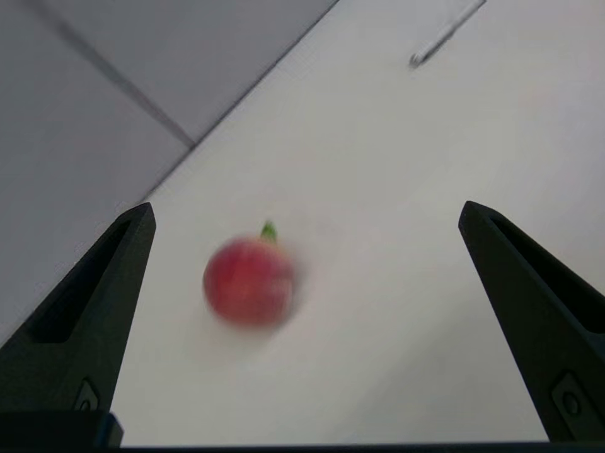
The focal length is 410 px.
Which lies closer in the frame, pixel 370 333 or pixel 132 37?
pixel 132 37

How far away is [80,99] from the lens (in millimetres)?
283

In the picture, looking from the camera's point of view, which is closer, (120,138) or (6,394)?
(6,394)

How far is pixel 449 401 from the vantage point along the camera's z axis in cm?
30.6

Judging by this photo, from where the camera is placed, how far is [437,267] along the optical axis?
13.02 inches

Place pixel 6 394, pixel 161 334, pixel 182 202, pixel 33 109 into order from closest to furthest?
pixel 6 394 < pixel 33 109 < pixel 161 334 < pixel 182 202

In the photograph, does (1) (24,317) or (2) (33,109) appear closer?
(2) (33,109)

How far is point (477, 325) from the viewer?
31.4cm

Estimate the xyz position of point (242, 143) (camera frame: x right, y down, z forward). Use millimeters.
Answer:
(-60, -81, 397)

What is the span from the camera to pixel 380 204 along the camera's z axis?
35.3 cm

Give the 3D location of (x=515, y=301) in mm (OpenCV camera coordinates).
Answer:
(50, 18, 97)

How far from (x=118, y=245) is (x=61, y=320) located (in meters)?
0.02

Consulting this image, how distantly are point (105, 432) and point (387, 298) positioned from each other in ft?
0.96

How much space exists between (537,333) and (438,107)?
0.31m

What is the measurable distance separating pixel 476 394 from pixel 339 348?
10.5cm

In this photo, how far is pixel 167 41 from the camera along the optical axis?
30.2 cm

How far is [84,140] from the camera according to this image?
30.8 centimetres

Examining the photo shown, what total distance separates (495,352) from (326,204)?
0.579 ft

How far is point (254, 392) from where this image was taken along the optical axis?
1.107 ft

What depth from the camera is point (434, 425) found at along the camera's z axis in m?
0.30

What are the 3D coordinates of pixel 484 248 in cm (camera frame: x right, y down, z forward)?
(4.9, 0.6, 11.3)

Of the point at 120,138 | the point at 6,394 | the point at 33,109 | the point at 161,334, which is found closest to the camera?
the point at 6,394

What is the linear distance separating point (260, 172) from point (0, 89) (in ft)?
0.68
